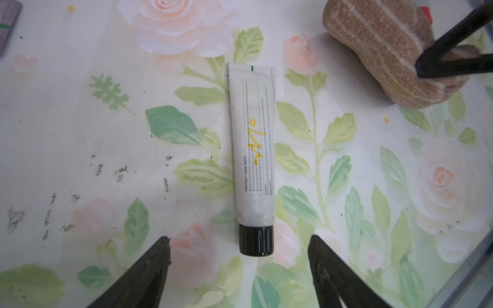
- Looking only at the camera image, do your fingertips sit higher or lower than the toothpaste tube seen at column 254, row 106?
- lower
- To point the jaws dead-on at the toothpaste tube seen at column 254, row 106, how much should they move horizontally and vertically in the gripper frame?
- right 0.4 inches / up 1.9 inches
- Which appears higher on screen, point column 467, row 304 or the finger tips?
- the finger tips
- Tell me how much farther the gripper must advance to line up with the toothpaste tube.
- 3.9 inches
